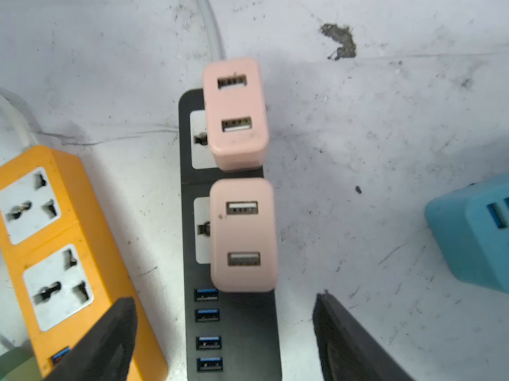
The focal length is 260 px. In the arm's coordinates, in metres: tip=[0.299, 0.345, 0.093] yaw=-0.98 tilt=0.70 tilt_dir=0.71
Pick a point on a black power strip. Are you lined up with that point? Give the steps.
Black power strip: at (233, 377)
Where the gripper would land, going straight down: (231, 271)
Error right in the image ≈ 0.003 m
Error up in the image ≈ -0.043 m
Image right, in the arm's axes = (cos(yaw), sin(yaw)) = (cos(-0.98), sin(-0.98)) = (0.557, -0.830)
Image up, in the arm's axes = (-sin(yaw), cos(yaw)) = (0.830, 0.557)
Move = error right × image right + error up × image up = 0.003 × (0.557, -0.830) + (-0.043) × (0.830, 0.557) = (-0.034, -0.026) m
Target = tip + move = (0.299, 0.345) + (-0.034, -0.026) = (0.265, 0.319) m
Length of the move = √((-0.034)² + (-0.026)²) = 0.043 m
Lined up (within 0.02 m)? 0.043 ≥ 0.02, so no
